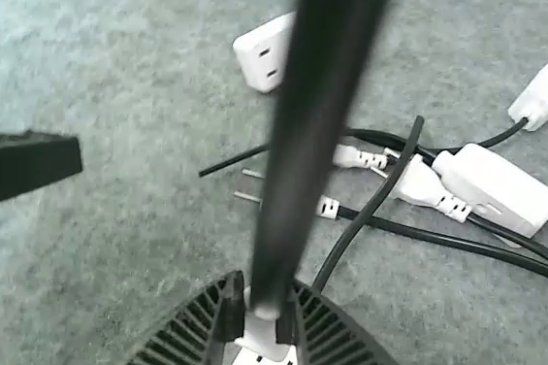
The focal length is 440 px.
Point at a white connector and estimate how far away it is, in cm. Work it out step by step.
Location: (419, 187)
Edges: (403, 174), (468, 213)
Size in pixels = √((468 − 403)² + (213 − 174)²) = 76 px
Physical size ≈ 3.5 cm
Distance from the camera = focal length × physical size ÷ size in pixels = 440 × 3.5 ÷ 76 = 20.3 cm
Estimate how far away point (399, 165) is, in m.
0.21
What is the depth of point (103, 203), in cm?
23.1
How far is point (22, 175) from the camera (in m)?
0.13
